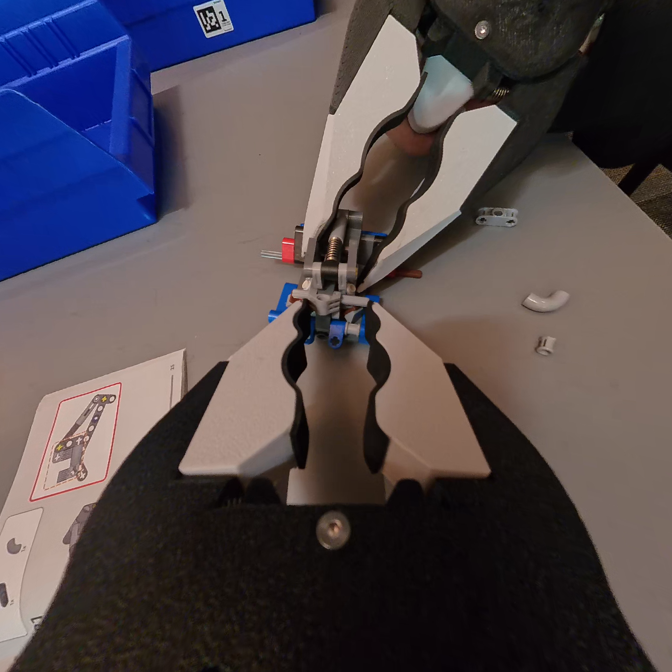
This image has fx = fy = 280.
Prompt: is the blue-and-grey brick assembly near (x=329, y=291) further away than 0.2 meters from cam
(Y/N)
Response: N.

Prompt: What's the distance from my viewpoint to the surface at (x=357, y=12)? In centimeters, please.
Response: Its depth is about 11.3 centimeters.

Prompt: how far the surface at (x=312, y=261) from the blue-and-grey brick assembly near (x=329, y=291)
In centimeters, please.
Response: Looks like 1.6 centimeters.

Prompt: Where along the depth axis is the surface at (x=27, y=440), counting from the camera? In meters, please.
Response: That's 0.181 meters.

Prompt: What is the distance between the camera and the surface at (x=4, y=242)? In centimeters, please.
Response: The surface at (x=4, y=242) sits about 21.4 centimeters away.

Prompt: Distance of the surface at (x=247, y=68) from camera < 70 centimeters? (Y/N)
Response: Y.

